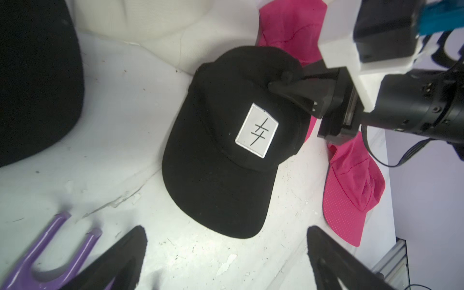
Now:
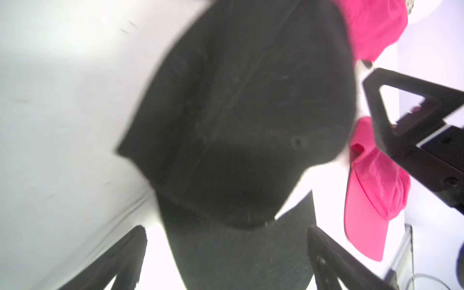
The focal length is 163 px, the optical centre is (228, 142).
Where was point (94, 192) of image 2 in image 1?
[165, 136]
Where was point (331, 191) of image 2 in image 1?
[310, 178]
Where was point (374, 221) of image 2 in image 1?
[350, 210]
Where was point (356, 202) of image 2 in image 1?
[333, 192]
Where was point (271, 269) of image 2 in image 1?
[257, 216]
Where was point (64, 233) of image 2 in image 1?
[151, 152]
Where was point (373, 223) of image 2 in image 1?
[348, 211]
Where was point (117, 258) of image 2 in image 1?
on the gripper
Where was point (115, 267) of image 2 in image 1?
on the gripper
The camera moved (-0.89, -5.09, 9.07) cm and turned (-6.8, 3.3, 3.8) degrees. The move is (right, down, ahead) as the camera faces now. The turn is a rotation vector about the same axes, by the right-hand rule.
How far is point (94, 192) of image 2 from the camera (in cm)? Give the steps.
Same point in image 1: (165, 136)
Lens distortion: small
Without the rotation = (165, 136) rotated by (6.8, -3.3, -3.8) degrees = (152, 121)
Disparity in y = 121 - 192 = -71 px
Pixels from centre = 121 - 142 = -21 px
Depth = (focal length · move down - pixels from centre · move ahead) / disparity = (163 · (-5.09) - (-21) · 9.07) / (-71) = (-829.67 - (-190.47)) / (-71) = -639.2 / (-71) = 9.0 cm
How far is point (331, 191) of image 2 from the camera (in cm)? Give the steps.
Same point in image 1: (310, 178)
Lens distortion: small
Without the rotation = (310, 178) rotated by (6.8, -3.3, -3.8) degrees = (299, 153)
Disparity in y = 153 - 191 = -38 px
Pixels from centre = 153 - 142 = 11 px
Depth = (focal length · move down - pixels from centre · move ahead) / disparity = (163 · (-5.09) - 11 · 9.07) / (-38) = (-829.67 - 99.77) / (-38) = -929.44 / (-38) = 24.5 cm
